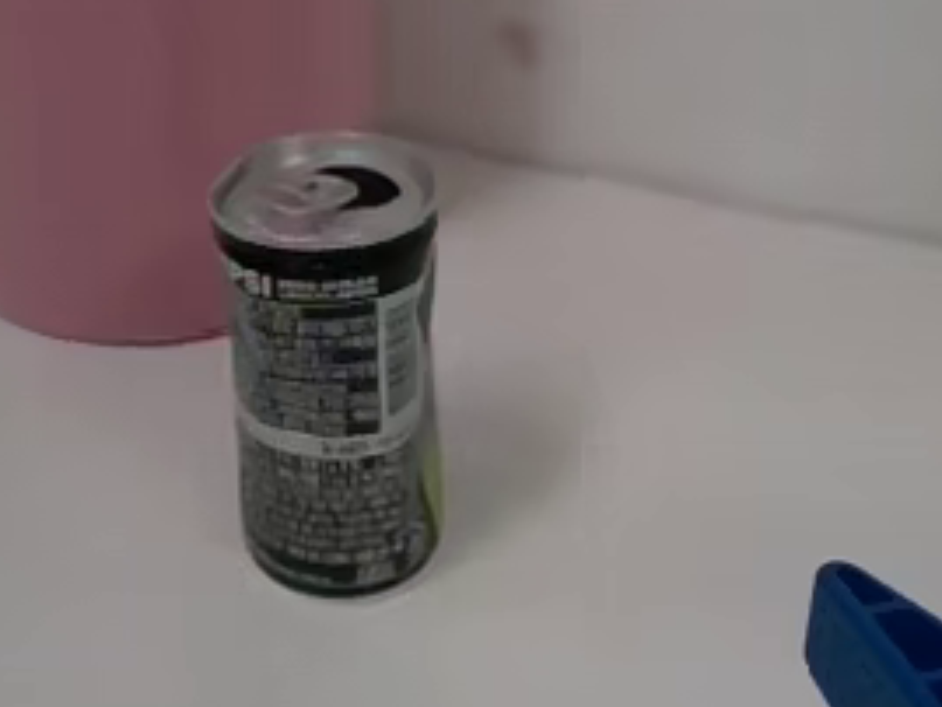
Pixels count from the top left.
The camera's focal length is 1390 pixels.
**Question:** Determine the physical width of the can.
**Answer:** 4.3 centimeters

**Question:** Distance of the can from the lens?
**Answer:** 28.9 centimeters

**Question:** wondering how long the can is
**Answer:** 11.1 centimeters

